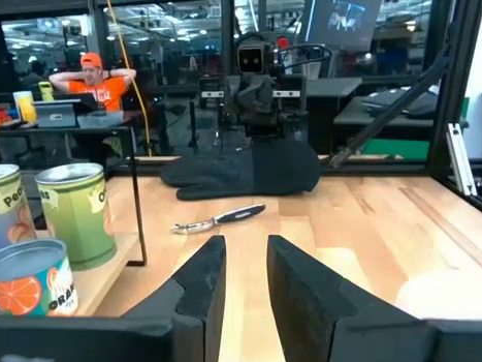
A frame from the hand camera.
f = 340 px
Prompt: How far in front of the end effector tip, along its axis, is the metal utensil? I need it in m.
Response: 0.406

Prompt: To get my fingers lined up with the can at <26, 270>, which way and how far do I move sideways? I need it in m. Use signs: + is right.
Response: -0.155

Prompt: How much does the wrist need to advance for the fingertips to be even with the can at <26, 270>? I need it in m.
Response: 0.122

